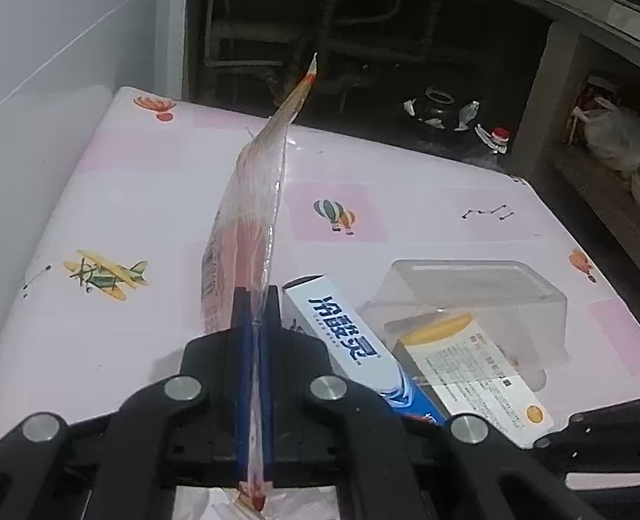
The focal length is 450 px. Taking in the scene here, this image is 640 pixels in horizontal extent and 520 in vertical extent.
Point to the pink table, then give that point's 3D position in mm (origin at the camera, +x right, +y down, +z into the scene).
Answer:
(122,208), at (-182, -45, 389)

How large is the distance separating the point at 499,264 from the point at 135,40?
0.690 metres

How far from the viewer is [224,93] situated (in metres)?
1.577

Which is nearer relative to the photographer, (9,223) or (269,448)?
(269,448)

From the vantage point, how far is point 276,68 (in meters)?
1.516

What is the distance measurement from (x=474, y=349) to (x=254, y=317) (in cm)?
24.2

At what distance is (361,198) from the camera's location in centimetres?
48.4

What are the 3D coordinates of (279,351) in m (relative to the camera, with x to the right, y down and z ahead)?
(-0.009, 0.021, 0.101)

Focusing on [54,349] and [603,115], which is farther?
[603,115]

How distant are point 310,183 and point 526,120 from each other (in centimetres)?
93.7

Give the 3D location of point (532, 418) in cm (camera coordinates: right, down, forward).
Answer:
(14.5, 11.1, 27.0)

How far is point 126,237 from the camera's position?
1.188 feet

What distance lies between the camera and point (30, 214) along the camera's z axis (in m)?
0.335

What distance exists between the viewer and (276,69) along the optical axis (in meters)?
1.519

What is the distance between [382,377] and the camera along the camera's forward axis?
26.1 cm

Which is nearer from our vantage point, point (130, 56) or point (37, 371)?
point (37, 371)

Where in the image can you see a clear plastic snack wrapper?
(254,201)

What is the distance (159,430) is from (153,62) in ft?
3.381

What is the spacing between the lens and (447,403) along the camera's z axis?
27.3cm
